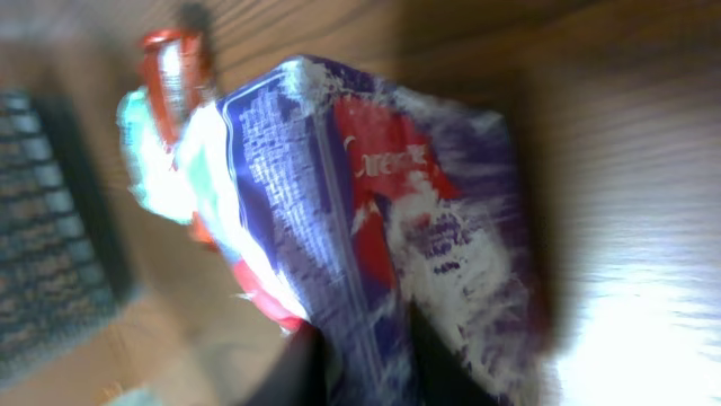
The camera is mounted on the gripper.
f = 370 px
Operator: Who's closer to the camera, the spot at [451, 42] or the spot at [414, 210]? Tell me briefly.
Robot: The spot at [414, 210] is closer.
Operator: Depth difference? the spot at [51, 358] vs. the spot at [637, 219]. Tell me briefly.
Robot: 34.9 cm behind.
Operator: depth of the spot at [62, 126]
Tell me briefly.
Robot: The depth is 49.6 cm.
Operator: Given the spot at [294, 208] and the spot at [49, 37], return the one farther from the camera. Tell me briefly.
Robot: It would be the spot at [49, 37].
